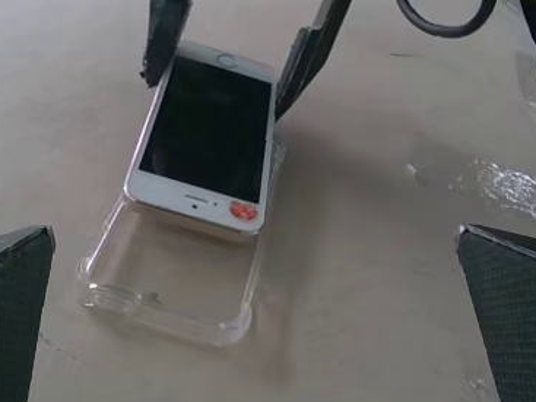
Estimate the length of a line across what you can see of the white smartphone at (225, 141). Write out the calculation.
Actual size ≈ 5.6 cm
Edges: (147, 119), (271, 154)
Size in pixels = sqrt((271 - 147)^2 + (154 - 119)^2) = 129 px
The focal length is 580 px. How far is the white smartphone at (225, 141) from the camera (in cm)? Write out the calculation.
Distance = focal length * actual size / size in pixels = 580 * 5.6 / 129 = 25.2 cm
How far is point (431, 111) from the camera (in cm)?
35.2
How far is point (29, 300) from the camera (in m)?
0.089
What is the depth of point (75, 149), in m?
0.250
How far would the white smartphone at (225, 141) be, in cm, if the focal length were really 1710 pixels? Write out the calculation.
Distance = focal length * actual size / size in pixels = 1710 * 5.6 / 129 = 74.2 cm
